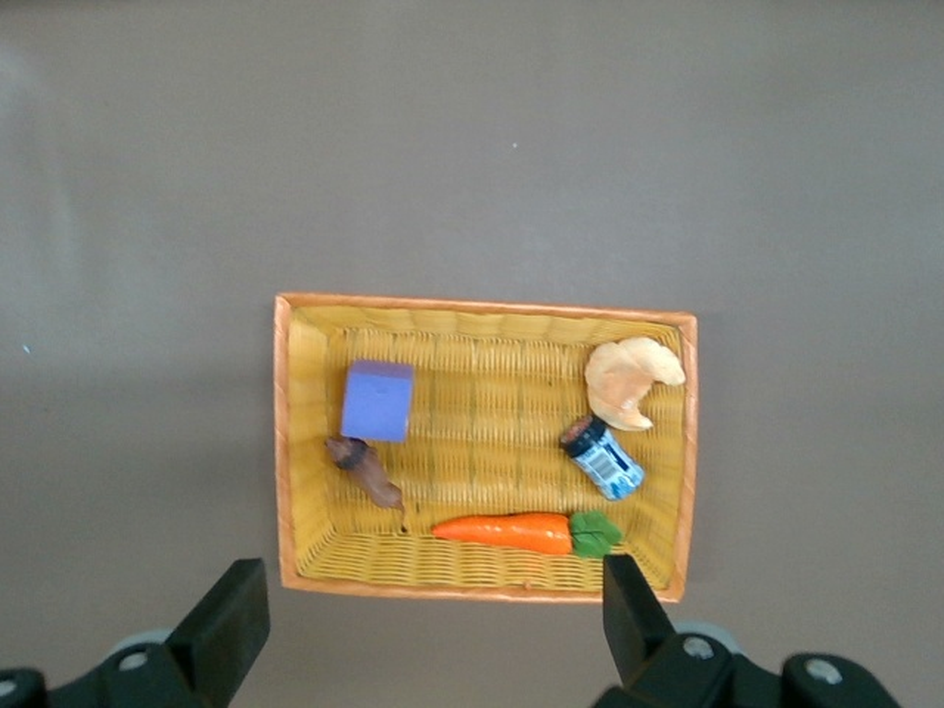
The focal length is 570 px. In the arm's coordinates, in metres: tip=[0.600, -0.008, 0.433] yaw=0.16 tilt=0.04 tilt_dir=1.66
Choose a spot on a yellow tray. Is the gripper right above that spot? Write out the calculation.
Yellow tray: at (499, 391)
Spot straight below the gripper: (460, 381)
Error right in the picture ≈ 0.041 m
Error up in the picture ≈ -0.013 m
Picture right, in the arm's axes = (cos(yaw), sin(yaw)) = (cos(0.16), sin(0.16)) = (0.987, 0.159)
Picture up, in the arm's axes = (-sin(yaw), cos(yaw)) = (-0.159, 0.987)
Move = error right × picture right + error up × picture up = 0.041 × (0.987, 0.159) + (-0.013) × (-0.159, 0.987) = (0.043, -0.006) m
New position = tip + move = (0.600, -0.008) + (0.043, -0.006) = (0.643, -0.014) m
Distance to move = √(0.043² + (-0.006)²) = 0.043 m
Lined up (within 0.02 m)? 0.043 ≥ 0.02, so no
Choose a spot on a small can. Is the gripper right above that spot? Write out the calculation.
Small can: at (592, 446)
Spot straight below the gripper: (460, 381)
Error right in the picture ≈ 0.129 m
Error up in the picture ≈ -0.061 m
Picture right, in the arm's axes = (cos(yaw), sin(yaw)) = (cos(0.16), sin(0.16)) = (0.987, 0.159)
Picture up, in the arm's axes = (-sin(yaw), cos(yaw)) = (-0.159, 0.987)
Move = error right × picture right + error up × picture up = 0.129 × (0.987, 0.159) + (-0.061) × (-0.159, 0.987) = (0.137, -0.040) m
New position = tip + move = (0.600, -0.008) + (0.137, -0.040) = (0.737, -0.048) m
Distance to move = √(0.137² + (-0.040)²) = 0.143 m
Lined up (within 0.02 m)? 0.143 ≥ 0.02, so no
